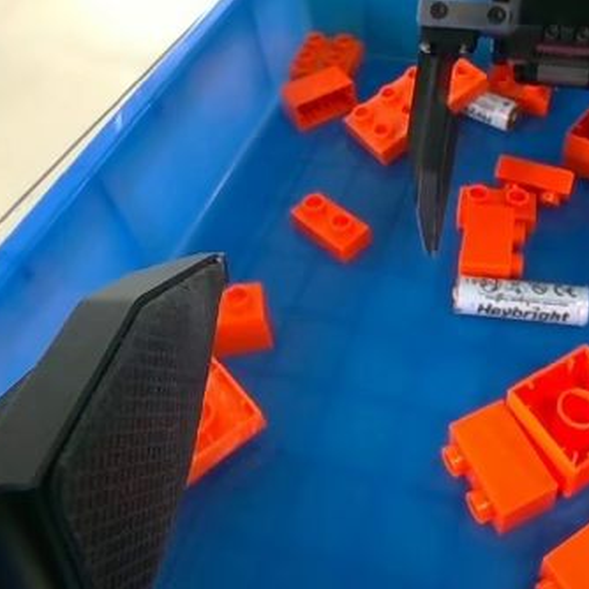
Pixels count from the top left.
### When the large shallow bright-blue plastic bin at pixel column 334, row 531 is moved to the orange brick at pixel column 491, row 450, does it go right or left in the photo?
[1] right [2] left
[1] right

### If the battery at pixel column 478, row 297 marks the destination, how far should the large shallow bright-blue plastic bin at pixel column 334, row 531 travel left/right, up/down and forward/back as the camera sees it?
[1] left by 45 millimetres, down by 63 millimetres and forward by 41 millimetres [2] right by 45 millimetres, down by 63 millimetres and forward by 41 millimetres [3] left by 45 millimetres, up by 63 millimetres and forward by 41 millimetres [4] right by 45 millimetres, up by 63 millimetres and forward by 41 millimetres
[4] right by 45 millimetres, up by 63 millimetres and forward by 41 millimetres

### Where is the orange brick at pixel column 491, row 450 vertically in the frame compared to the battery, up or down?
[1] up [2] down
[2] down

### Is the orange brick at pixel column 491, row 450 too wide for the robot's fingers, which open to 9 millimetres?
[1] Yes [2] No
[1] Yes

